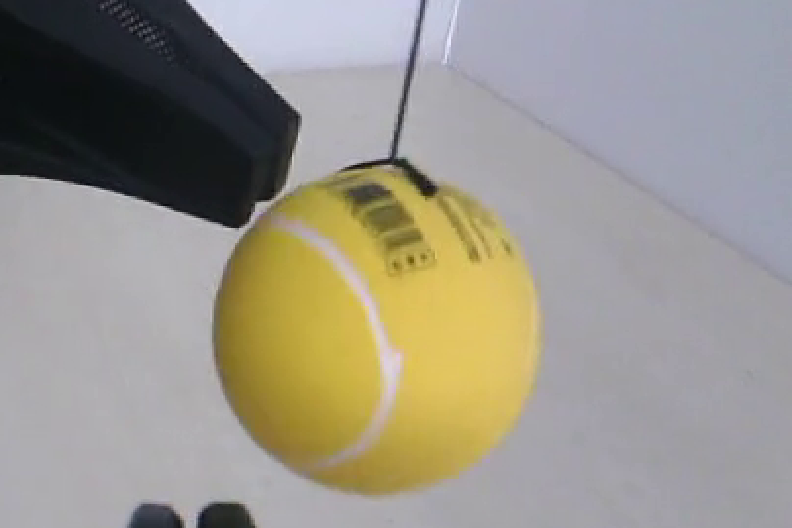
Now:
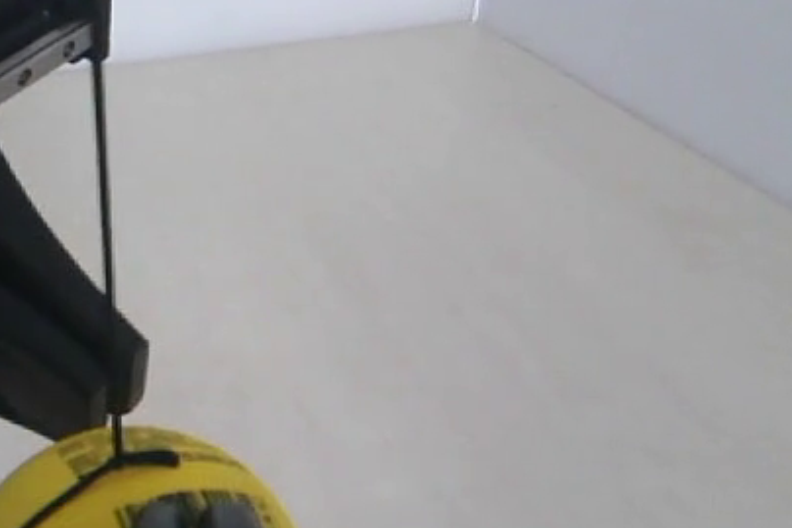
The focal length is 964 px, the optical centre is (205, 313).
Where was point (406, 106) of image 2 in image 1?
[384, 136]
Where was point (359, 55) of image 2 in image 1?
[339, 87]
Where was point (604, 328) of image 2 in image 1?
[568, 341]
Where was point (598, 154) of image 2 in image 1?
[560, 188]
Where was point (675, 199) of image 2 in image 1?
[628, 231]
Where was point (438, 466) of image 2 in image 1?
hidden
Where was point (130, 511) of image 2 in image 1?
moved
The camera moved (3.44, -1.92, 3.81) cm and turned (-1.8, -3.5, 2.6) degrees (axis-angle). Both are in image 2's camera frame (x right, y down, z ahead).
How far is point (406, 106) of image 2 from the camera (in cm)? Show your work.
Match in image 1: (384, 136)
Lens distortion: small
With the camera's turn undone = (384, 136) rotated by (1.8, 3.5, -2.6) degrees = (438, 92)
Disparity in x = 438 − 406 = 32 px
Pixels from centre = 438 − 205 = 233 px
Depth = (focal length × move right − pixels from centre × move ahead) ÷ disparity = (964 × 3.44 − 233 × 3.81) ÷ 32 = (3316.16 − 887.73) ÷ 32 = 2428.43 ÷ 32 = 75.9 cm
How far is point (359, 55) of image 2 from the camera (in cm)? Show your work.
Match in image 1: (339, 87)
Lens distortion: small
With the camera's turn undone = (339, 87) rotated by (1.8, 3.5, -2.6) degrees = (390, 45)
Disparity in x = 390 − 359 = 31 px
Pixels from centre = 390 − 205 = 185 px
Depth = (focal length × move right − pixels from centre × move ahead) ÷ disparity = (964 × 3.44 − 185 × 3.81) ÷ 31 = (3316.16 − 704.85) ÷ 31 = 2611.31 ÷ 31 = 84.2 cm
